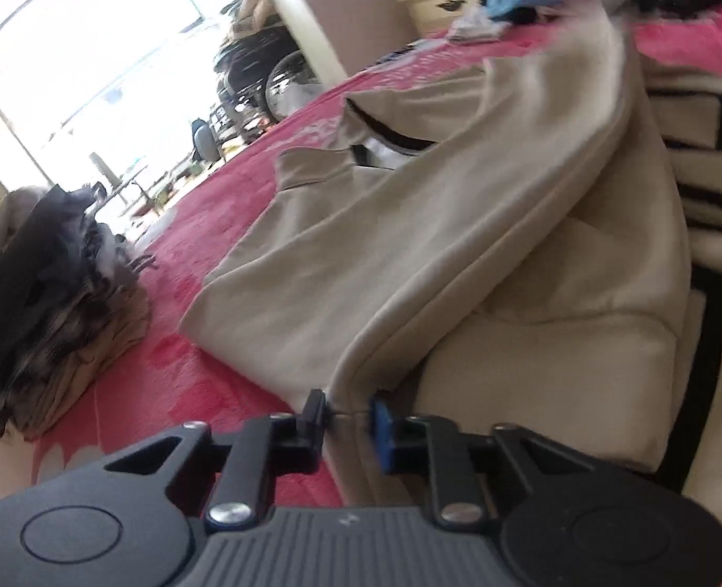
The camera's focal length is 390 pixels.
- Distance of the point at x=443, y=1 from the lens (cm)? Answer in a sentence.
- The point at x=443, y=1 has a depth from the camera of 124cm.
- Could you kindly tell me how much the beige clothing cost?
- I can't tell from the photo.
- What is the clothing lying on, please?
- It is lying on a pinkish-red cloth with a paler pattern.
- Give me the range from the camera to the point at x=445, y=318. Measure in cm. Answer in a sentence.
- The estimated depth of the point at x=445, y=318 from the camera is 16cm.
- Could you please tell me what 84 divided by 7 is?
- 12
- How far from the camera would you say the beige garment at x=423, y=241 is (cm)? Answer in a sentence.
- The distance from the camera to the beige garment at x=423, y=241 comes out to 21cm.
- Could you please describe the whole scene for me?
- A black two-fingered gripper is holding a fold of beige fabric with black trim, which is spread over a pinkish-red cloth surface. A pile of dark and brown fabric sits on the left. Behind it are a bright area and part of a wheel, with more items near the top of the view.
- Which is the closer of the two, the pink bedspread at x=197, y=368 or the point at x=490, y=6? Answer in a sentence.
- Between the point at x=490, y=6 and the pink bedspread at x=197, y=368, the nearer to the camera turns out to be the pink bedspread at x=197, y=368.
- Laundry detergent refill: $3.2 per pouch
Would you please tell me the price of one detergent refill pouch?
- $3.2 per pouch
